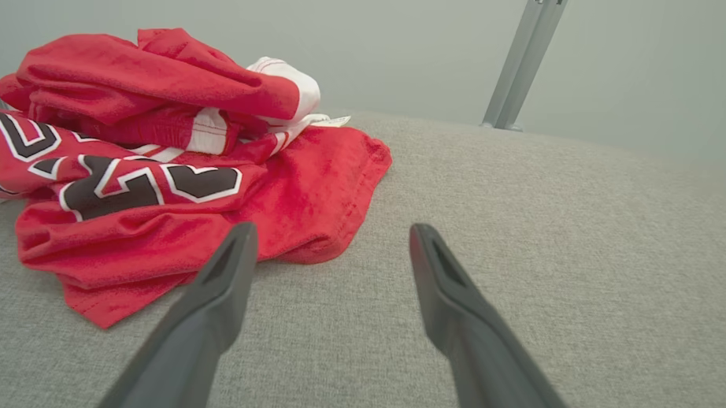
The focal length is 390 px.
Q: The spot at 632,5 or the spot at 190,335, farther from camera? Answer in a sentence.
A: Comparing how far the spot at 632,5 and the spot at 190,335 are from the camera, the farther is the spot at 632,5.
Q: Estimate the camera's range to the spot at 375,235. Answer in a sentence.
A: From the lens, the spot at 375,235 is about 24.1 cm away.
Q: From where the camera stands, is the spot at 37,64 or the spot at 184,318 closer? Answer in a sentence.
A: Between the spot at 37,64 and the spot at 184,318, the one closer to the camera is the spot at 184,318.
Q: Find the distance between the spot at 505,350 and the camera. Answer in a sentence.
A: The range from the camera to the spot at 505,350 is 7.3 cm.
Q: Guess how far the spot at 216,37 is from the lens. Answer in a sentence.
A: Relative to the camera, the spot at 216,37 sits at a depth of 63.8 cm.
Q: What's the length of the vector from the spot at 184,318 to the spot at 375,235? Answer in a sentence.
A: The spot at 375,235 lies at a distance from the spot at 184,318 of about 17.4 cm.
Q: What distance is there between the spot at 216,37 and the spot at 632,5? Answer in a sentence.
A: The 3D distance between the spot at 216,37 and the spot at 632,5 comes to 74.6 cm.
